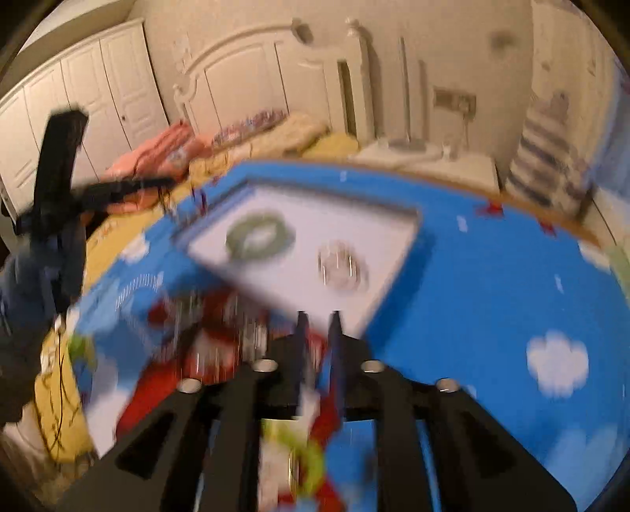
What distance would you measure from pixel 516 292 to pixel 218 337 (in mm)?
300

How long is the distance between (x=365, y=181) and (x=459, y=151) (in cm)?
71.3

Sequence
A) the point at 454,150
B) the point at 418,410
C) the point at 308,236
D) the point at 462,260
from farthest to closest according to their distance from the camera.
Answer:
1. the point at 454,150
2. the point at 308,236
3. the point at 462,260
4. the point at 418,410

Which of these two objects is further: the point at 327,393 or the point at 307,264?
the point at 307,264

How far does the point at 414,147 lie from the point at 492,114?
1.221 feet

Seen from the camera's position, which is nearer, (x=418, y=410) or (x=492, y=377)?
(x=418, y=410)

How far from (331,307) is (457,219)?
20.0cm

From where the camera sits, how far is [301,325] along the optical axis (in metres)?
0.106

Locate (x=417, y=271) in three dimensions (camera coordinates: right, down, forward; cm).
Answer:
(10.1, 1.1, 22.9)

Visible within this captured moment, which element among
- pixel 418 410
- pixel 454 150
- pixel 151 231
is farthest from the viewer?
pixel 454 150

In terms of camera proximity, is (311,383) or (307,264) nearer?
(311,383)

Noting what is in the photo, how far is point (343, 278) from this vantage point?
23.7cm

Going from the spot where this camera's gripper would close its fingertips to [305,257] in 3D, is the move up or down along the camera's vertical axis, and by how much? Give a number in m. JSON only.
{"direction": "up", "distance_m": 0.040}

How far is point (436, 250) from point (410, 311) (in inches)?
3.41

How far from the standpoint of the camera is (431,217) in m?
0.282

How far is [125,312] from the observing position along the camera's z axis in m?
0.251

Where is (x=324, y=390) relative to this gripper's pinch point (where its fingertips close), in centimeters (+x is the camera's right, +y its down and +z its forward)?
(0.5, 6.2, 3.6)

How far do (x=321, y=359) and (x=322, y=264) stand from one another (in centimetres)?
10.3

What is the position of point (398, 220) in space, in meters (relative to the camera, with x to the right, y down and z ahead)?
(0.094, -0.047, 0.267)

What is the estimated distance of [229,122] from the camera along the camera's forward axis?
1331 mm

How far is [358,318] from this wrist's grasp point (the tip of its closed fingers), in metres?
0.083

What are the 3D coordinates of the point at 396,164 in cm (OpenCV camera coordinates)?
(26.4, -32.0, 72.9)

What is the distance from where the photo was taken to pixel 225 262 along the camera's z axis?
283mm

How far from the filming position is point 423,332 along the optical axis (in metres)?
0.184

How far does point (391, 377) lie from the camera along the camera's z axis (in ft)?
0.224

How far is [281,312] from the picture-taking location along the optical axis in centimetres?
22.1

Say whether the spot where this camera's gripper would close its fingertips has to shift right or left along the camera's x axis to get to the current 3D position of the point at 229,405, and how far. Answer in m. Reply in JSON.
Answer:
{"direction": "left", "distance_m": 0.026}
